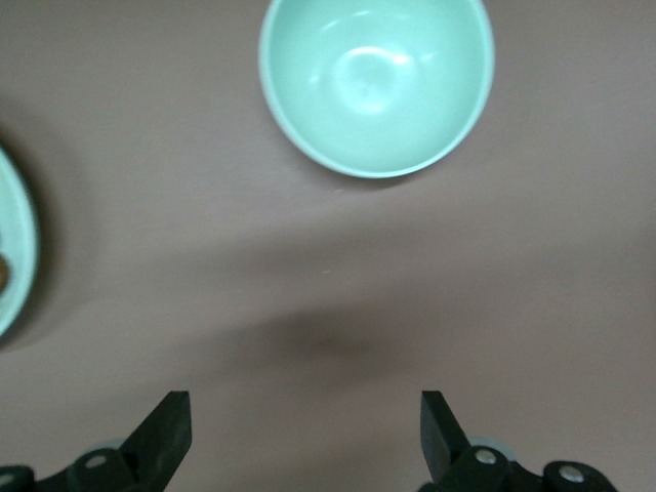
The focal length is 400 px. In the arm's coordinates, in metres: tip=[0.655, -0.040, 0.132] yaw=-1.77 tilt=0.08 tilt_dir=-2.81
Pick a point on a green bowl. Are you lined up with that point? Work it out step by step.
Green bowl: at (376, 82)
Spot straight below the gripper: (310, 304)
Offset right in the image ≈ 0.051 m
Offset up in the image ≈ 0.159 m
Image right, in the arm's axes = (cos(yaw), sin(yaw)) = (cos(-1.77), sin(-1.77)) = (-0.198, -0.980)
Image up, in the arm's axes = (-sin(yaw), cos(yaw)) = (0.980, -0.198)
Move = offset right × image right + offset up × image up = 0.051 × (-0.198, -0.980) + 0.159 × (0.980, -0.198) = (0.146, -0.081) m
New position = tip + move = (0.655, -0.040) + (0.146, -0.081) = (0.801, -0.121) m
Distance to move = √(0.146² + (-0.081)²) = 0.167 m
Lined up (within 0.02 m)? 0.167 ≥ 0.02, so no
